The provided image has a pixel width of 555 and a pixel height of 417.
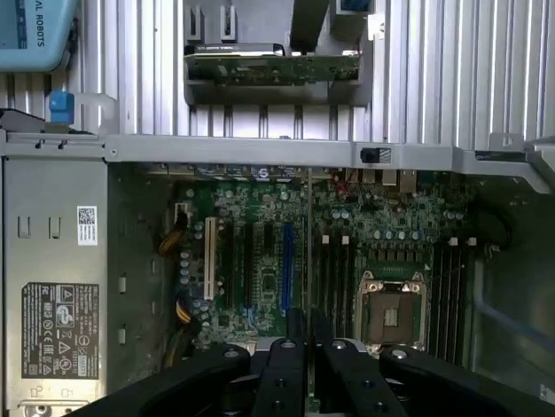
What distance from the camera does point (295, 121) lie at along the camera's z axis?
391 millimetres

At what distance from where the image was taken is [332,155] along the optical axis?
0.222 metres

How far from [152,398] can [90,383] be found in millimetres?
194

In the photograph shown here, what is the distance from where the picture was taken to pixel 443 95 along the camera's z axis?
393 mm

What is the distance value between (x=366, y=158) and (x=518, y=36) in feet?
1.047

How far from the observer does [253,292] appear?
374 mm

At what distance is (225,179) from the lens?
14.10 inches

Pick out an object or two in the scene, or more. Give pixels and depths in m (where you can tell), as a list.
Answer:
- CPU socket (392, 308): 0.375 m
- ram (308, 255)

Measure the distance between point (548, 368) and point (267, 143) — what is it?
289 mm

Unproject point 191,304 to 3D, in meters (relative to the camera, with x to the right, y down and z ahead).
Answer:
(-0.093, 0.103, 0.373)

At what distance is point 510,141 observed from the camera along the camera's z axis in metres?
0.244

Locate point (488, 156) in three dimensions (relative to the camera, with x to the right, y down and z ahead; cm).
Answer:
(14.8, -3.7, 24.4)

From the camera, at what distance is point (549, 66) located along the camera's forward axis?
1.292 feet

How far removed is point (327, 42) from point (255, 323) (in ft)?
1.037

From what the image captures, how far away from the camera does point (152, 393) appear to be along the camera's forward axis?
79 millimetres

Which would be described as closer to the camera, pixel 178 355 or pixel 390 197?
pixel 178 355

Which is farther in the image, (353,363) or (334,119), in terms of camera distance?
(334,119)

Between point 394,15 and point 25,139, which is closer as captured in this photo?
point 25,139
